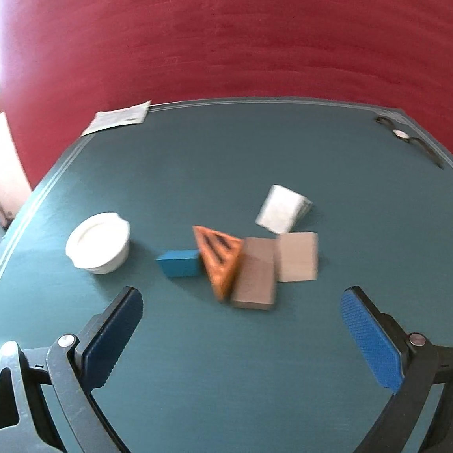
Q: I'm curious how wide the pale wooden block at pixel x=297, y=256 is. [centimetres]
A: 3 cm.
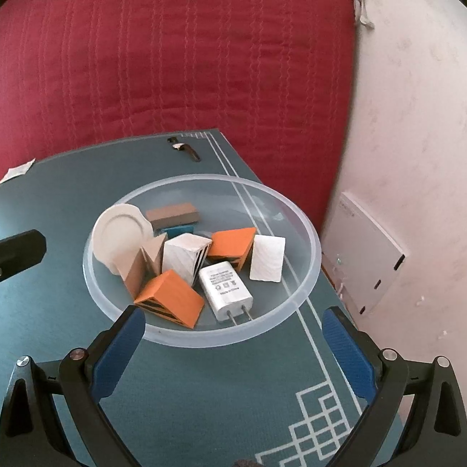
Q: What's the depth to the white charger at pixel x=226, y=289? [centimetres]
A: 17 cm.
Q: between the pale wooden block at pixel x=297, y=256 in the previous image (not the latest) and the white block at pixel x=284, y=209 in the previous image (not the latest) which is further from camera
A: The white block.
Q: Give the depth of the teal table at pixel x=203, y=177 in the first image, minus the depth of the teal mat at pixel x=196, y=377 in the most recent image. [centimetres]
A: 15 cm.
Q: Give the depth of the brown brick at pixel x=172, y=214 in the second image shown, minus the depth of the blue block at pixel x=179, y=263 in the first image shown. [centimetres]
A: 7 cm.
